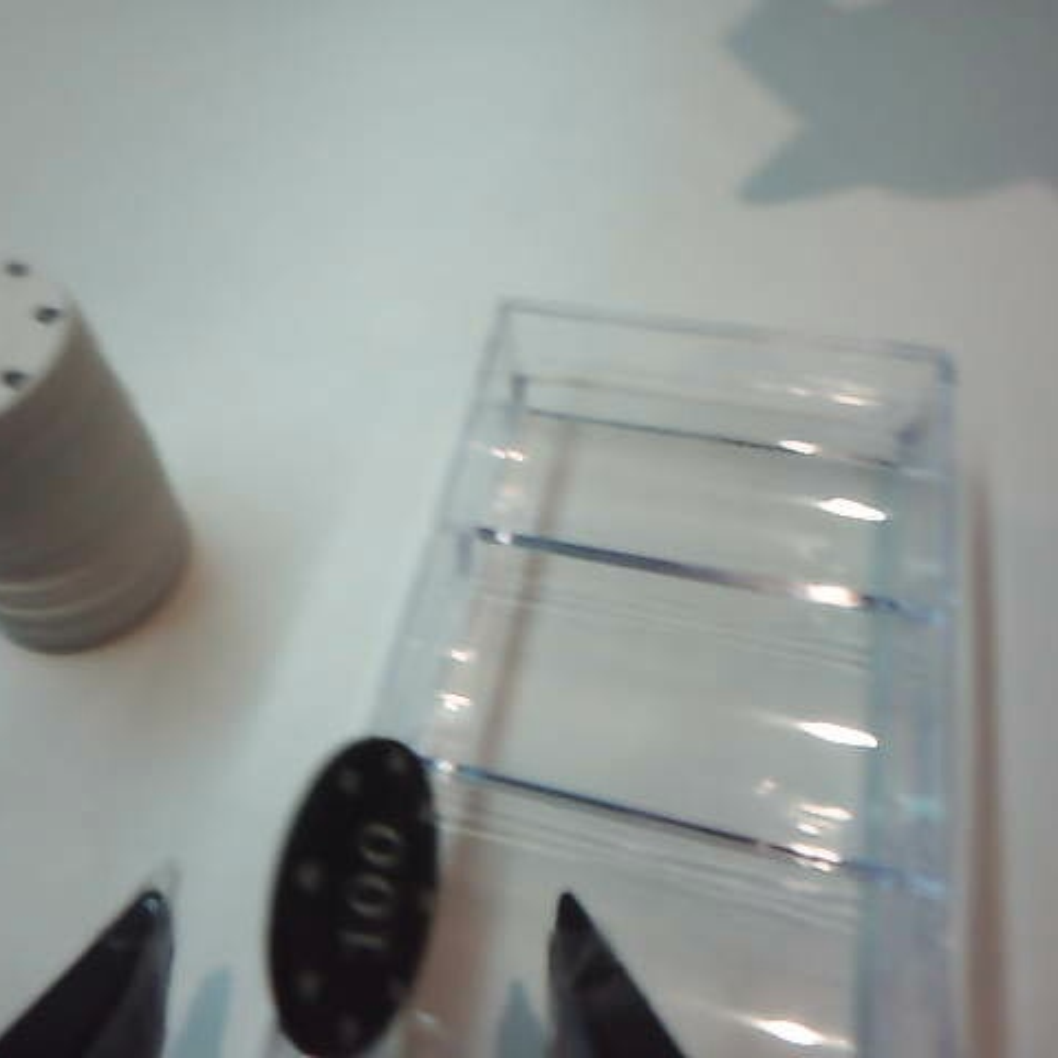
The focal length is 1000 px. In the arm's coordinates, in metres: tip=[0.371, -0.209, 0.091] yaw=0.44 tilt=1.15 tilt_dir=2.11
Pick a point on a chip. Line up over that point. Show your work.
Chip: at (353, 891)
Where the gripper would land: (460, 1034)
Error right in the image ≈ -0.007 m
Error up in the image ≈ 0.010 m
Image right, in the arm's axes = (cos(yaw), sin(yaw)) = (cos(0.44), sin(0.44)) = (0.905, 0.426)
Image up, in the arm's axes = (-sin(yaw), cos(yaw)) = (-0.426, 0.905)
Move = error right × image right + error up × image up = -0.007 × (0.905, 0.426) + 0.010 × (-0.426, 0.905) = (-0.011, 0.006) m
New position = tip + move = (0.371, -0.209) + (-0.011, 0.006) = (0.360, -0.203) m
Distance to move = √((-0.011)² + 0.006²) = 0.013 m
Lined up before the move (within 0.02 m)? 0.013 < 0.02, so yes
